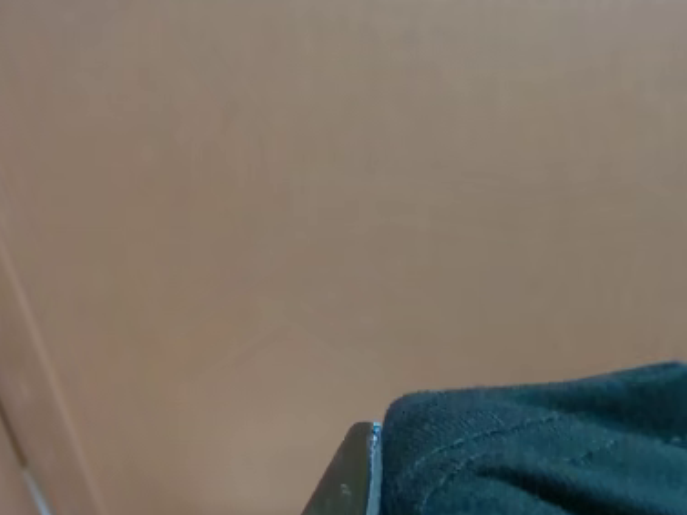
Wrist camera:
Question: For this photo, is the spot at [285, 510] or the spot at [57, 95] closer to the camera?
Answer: The spot at [57, 95] is closest.

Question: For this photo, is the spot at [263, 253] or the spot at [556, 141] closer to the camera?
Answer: The spot at [556, 141] is closest.

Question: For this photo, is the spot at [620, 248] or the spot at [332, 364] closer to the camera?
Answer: The spot at [620, 248] is closest.

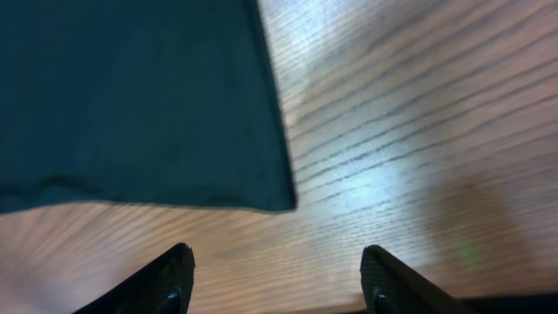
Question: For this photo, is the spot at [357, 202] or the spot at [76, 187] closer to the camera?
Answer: The spot at [357, 202] is closest.

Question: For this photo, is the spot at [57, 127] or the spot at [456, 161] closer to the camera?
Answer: The spot at [456, 161] is closest.

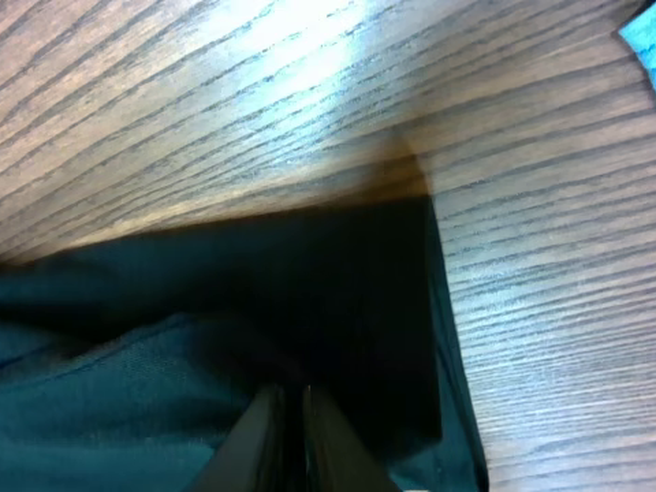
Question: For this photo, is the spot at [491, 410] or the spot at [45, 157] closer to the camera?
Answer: The spot at [45, 157] is closest.

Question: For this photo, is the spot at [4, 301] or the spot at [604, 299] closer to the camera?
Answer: The spot at [604, 299] is closest.

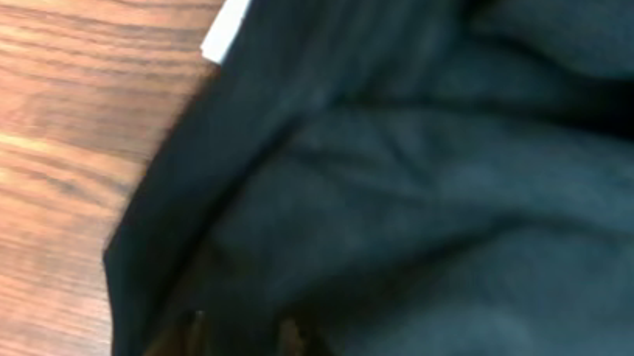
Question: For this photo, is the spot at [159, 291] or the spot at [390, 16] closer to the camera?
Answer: The spot at [390, 16] is closest.

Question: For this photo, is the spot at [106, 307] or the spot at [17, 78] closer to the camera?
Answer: The spot at [17, 78] is closest.

